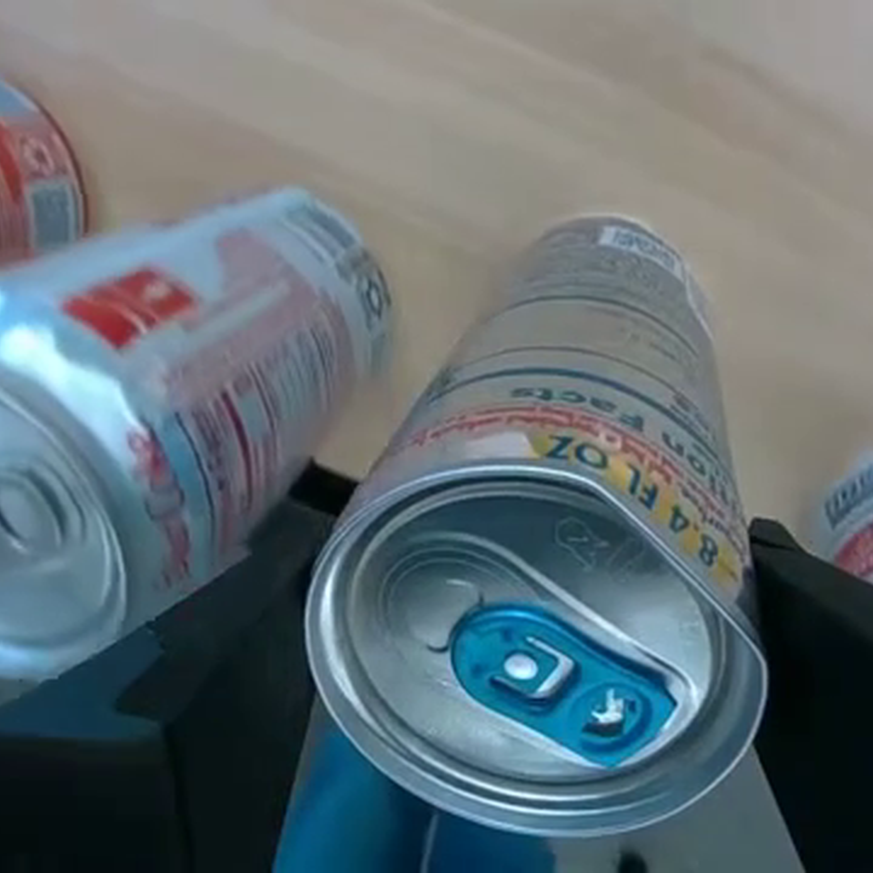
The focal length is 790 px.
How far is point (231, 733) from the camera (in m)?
0.07
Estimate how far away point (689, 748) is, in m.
0.09
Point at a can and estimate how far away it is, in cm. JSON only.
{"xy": [539, 665], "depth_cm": 9.1}
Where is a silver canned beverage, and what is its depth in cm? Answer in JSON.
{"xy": [59, 435], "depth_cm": 10.8}
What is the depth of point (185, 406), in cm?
12.0
